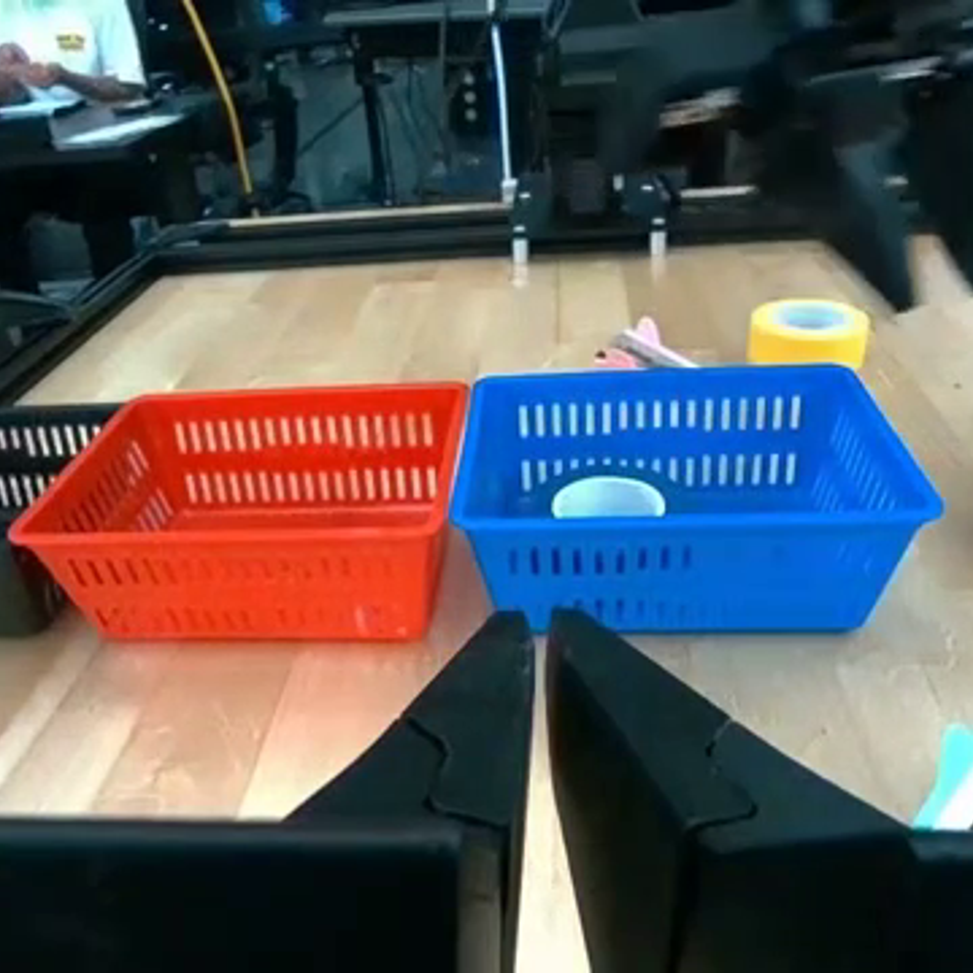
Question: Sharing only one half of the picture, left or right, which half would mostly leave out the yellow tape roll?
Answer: left

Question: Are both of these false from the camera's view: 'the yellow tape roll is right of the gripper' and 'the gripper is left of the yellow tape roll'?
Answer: no

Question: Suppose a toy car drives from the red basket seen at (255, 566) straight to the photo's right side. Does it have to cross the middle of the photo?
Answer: yes

